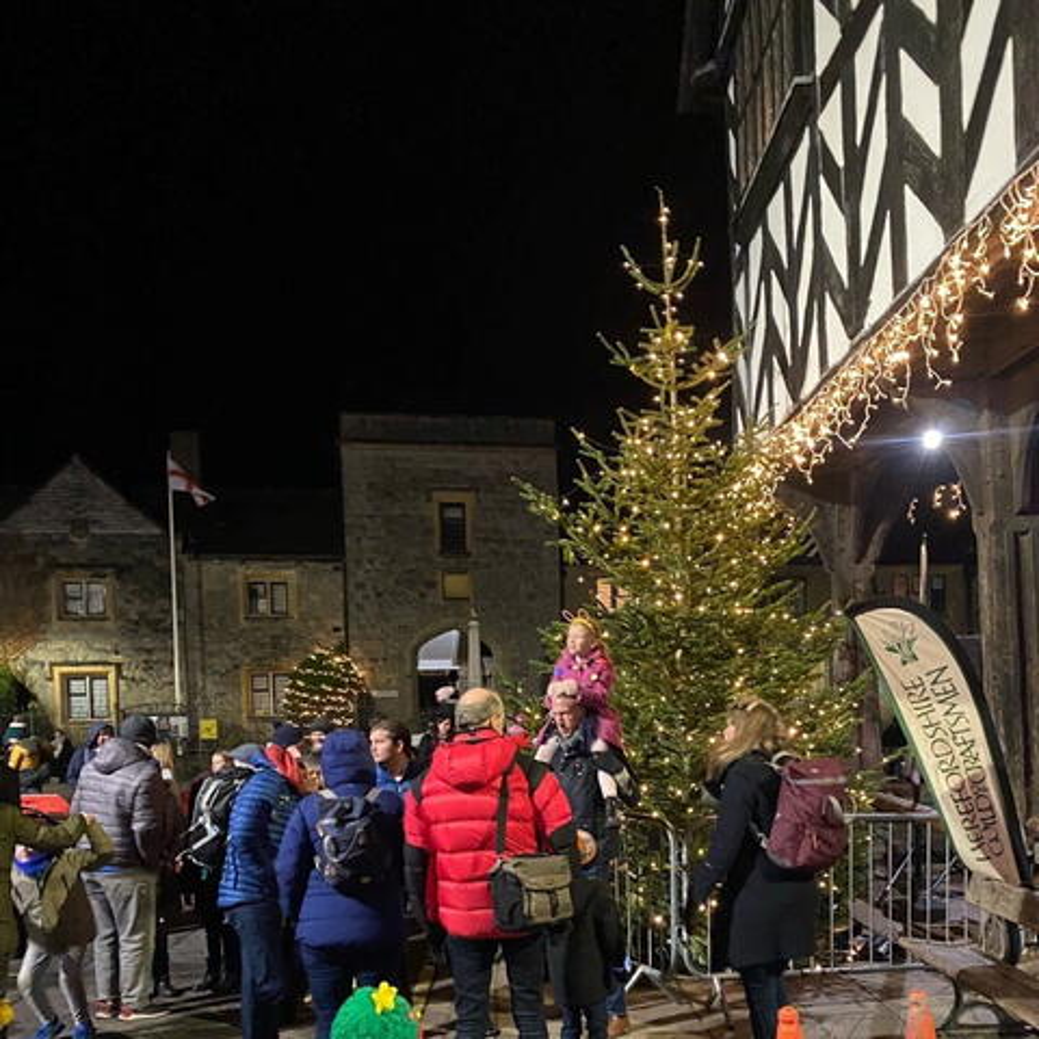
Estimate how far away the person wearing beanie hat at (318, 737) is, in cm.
773.2
